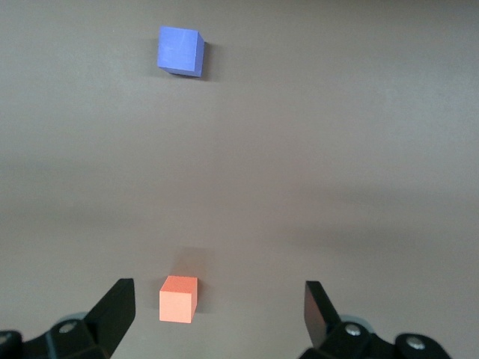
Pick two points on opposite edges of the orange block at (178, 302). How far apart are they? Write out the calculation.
Real size ≈ 8.4 cm
Opposite edges: (178, 276), (178, 321)
Apparent size = 321 - 276 = 45 px
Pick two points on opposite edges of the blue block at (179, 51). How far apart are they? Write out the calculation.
Real size ≈ 7.2 cm
Opposite edges: (158, 49), (203, 54)
Apparent size = √((203 - 158)² + (54 - 49)²) = 45 px
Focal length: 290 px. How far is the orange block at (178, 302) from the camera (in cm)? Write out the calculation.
Depth = focal length × real size / apparent size = 290 × 8.4 / 45 = 54.1 cm
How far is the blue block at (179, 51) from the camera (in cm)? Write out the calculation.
Depth = focal length × real size / apparent size = 290 × 7.2 / 45 = 46.4 cm
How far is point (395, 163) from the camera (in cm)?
52.6
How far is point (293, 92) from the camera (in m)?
0.51
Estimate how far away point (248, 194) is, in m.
0.55
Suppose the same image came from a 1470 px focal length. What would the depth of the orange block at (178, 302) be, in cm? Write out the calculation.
Depth = focal length × real size / apparent size = 1470 × 8.4 / 45 = 274.4 cm
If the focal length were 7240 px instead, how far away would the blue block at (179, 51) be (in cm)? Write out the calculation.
Depth = focal length × real size / apparent size = 7240 × 7.2 / 45 = 1158.4 cm
